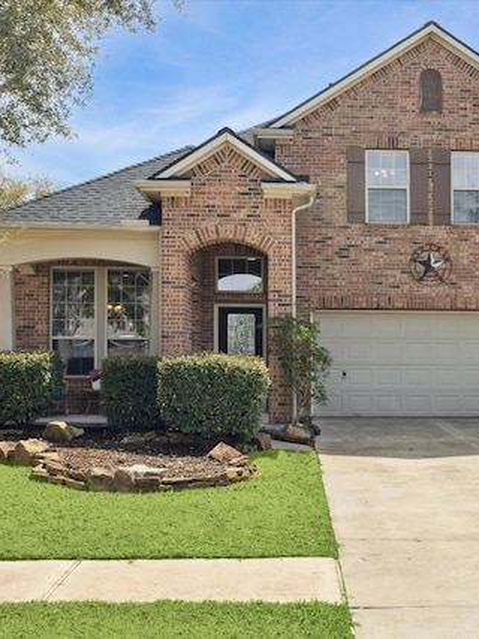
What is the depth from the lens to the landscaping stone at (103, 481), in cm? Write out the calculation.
Edge pixels: (86, 480), (114, 480)
Real size across the line of sight ≈ 31.6 cm
Size in the image = 114 − 86 = 28 px
Focal length ≈ 730 px
Distance = focal length × real size ÷ size in the image = 730 × 31.6 ÷ 28 = 823.9 cm
